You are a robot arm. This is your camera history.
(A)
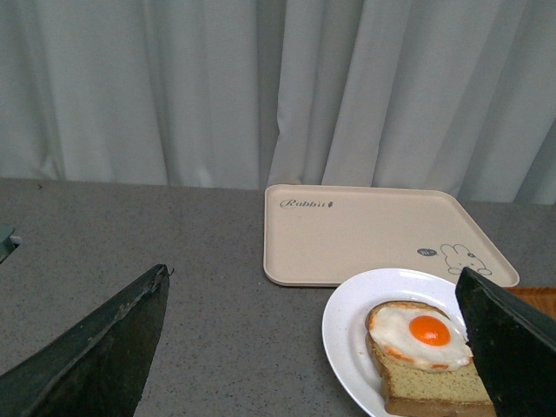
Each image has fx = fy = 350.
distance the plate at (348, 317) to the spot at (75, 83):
570 mm
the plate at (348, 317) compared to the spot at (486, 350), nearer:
the spot at (486, 350)
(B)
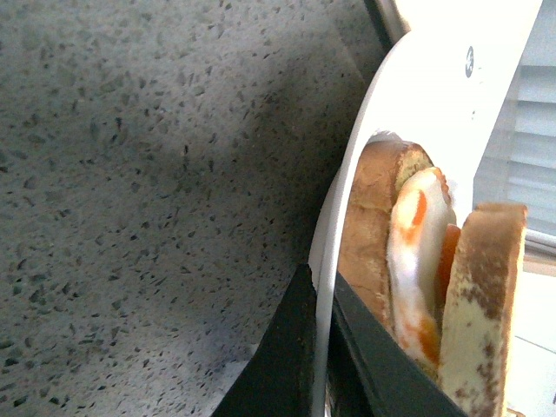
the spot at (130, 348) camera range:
90 mm
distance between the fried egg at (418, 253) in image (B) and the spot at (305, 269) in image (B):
54 mm
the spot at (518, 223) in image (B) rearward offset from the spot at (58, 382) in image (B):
44 mm
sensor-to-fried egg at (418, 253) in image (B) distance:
127 mm
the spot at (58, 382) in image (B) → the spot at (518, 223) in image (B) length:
146 mm
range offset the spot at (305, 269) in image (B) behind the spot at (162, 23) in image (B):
22 mm
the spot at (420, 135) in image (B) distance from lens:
182 mm
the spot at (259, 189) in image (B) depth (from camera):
111 mm
